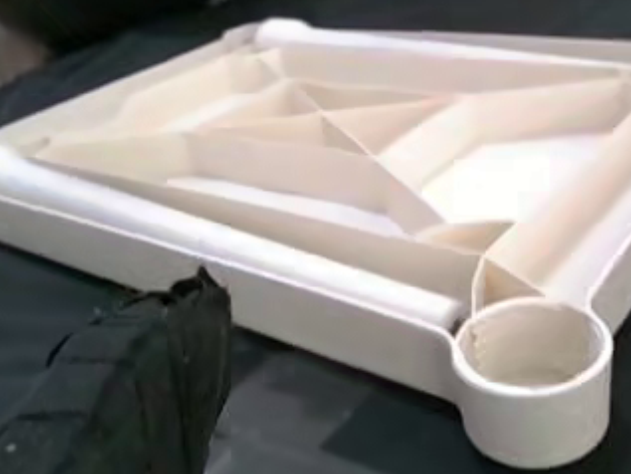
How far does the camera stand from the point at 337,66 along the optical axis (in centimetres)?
67.7

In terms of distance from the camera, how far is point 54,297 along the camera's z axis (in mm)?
447

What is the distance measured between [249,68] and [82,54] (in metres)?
0.33

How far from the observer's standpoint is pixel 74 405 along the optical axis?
0.08 m

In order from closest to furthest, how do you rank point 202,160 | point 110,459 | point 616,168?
point 110,459 < point 616,168 < point 202,160

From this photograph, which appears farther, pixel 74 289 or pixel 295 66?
pixel 295 66

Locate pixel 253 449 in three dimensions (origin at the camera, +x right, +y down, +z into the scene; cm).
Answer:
(-2.1, 7.8, 30.2)

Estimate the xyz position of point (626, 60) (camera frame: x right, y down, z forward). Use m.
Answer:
(0.219, -0.124, 0.541)

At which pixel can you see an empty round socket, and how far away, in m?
(536, 365), 0.283 m

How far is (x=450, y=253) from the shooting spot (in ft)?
1.05

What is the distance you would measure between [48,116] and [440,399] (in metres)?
0.44

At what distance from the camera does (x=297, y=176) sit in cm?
48.9

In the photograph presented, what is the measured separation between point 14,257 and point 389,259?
258 millimetres

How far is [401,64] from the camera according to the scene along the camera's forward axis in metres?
0.63

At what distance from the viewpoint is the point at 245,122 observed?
56.0 centimetres

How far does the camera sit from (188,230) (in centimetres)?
39.7

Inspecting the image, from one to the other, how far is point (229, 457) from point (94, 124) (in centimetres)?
39.7

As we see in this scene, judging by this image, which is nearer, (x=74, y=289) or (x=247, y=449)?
(x=247, y=449)
